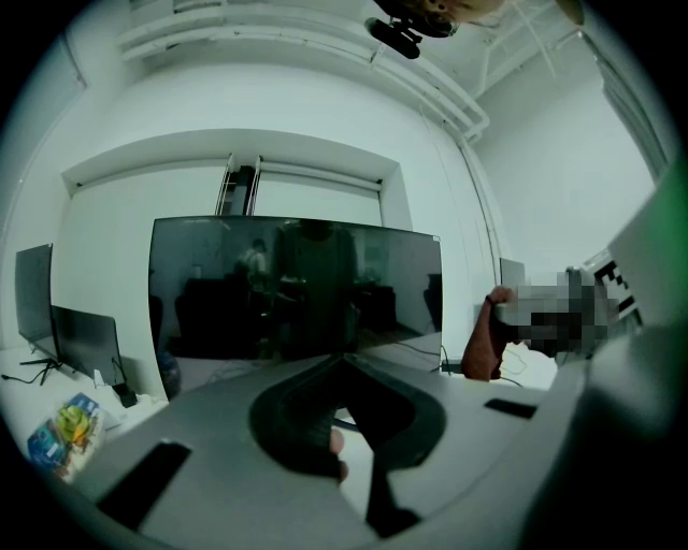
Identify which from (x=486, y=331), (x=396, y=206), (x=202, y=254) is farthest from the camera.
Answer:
(x=396, y=206)

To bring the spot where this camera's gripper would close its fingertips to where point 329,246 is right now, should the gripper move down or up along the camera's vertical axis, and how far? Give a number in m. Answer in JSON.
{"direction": "up", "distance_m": 0.102}

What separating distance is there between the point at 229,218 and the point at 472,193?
6.038ft

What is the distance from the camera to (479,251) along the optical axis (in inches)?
41.60

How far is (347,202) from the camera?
33.75 inches

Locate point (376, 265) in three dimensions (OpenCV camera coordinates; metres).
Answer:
(0.064, -0.016, 0.308)

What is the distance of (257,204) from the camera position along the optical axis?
0.67 metres

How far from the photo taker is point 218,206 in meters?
0.57

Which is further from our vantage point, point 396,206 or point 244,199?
point 396,206

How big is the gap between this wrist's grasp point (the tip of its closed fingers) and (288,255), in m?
0.19

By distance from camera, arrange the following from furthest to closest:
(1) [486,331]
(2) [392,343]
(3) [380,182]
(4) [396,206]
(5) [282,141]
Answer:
(3) [380,182], (4) [396,206], (5) [282,141], (2) [392,343], (1) [486,331]

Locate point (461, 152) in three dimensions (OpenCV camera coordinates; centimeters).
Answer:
(134.4, -139.3, 133.1)

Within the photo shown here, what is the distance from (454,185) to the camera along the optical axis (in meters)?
1.04

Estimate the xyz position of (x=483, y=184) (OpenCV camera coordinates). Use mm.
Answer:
(1412, -912, 1206)

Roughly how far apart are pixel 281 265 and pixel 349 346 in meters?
0.18

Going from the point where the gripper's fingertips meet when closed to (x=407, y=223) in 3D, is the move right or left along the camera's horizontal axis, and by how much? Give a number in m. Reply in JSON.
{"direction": "right", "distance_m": 0.311}

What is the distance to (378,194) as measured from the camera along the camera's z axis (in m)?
0.96

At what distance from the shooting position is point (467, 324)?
33.65 inches

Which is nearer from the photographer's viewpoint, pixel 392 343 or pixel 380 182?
pixel 392 343

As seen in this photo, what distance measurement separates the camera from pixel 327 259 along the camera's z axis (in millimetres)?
275

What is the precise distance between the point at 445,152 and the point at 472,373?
176.9 cm

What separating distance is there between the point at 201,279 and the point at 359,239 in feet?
0.92

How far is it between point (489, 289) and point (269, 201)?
1666 millimetres

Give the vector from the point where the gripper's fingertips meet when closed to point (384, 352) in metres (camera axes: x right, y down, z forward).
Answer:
(0.073, 0.103, 0.187)

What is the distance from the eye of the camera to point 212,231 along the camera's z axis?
21.6cm

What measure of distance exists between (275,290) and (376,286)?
0.592 ft

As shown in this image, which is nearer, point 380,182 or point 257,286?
point 257,286
